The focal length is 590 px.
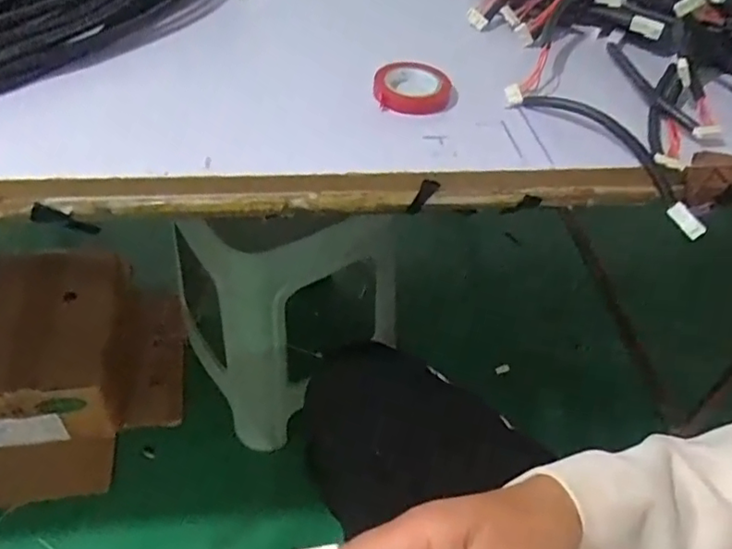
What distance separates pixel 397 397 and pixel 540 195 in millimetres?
653

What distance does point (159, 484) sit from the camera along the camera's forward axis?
1.028 metres

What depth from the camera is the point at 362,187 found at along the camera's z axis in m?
0.397

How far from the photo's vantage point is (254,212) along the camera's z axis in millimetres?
398

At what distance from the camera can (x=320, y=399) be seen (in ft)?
3.284

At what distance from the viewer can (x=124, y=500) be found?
101.8 cm

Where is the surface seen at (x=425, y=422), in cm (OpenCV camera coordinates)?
(10.2, 25.3, 101.4)

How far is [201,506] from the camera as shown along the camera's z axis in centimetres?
102.9

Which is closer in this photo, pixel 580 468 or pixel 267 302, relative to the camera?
pixel 580 468

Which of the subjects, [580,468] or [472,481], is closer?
[580,468]

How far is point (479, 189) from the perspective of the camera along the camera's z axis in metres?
0.408

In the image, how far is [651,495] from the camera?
0.957ft

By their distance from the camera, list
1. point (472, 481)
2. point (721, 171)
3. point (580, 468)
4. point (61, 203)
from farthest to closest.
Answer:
point (472, 481)
point (721, 171)
point (61, 203)
point (580, 468)

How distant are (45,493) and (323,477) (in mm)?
465

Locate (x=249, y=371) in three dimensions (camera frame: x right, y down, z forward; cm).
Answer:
(-19.1, 15.7, 96.9)

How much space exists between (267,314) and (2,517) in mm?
564

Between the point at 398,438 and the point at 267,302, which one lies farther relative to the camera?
the point at 398,438

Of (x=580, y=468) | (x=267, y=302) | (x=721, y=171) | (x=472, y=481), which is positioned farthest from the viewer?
(x=472, y=481)

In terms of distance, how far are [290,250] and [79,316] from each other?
52.6 cm

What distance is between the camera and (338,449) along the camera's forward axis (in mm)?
1024

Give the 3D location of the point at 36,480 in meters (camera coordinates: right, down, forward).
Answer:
(-0.550, 0.343, 0.992)

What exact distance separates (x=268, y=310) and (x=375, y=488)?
398 mm

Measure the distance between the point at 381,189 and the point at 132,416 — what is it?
0.871 m
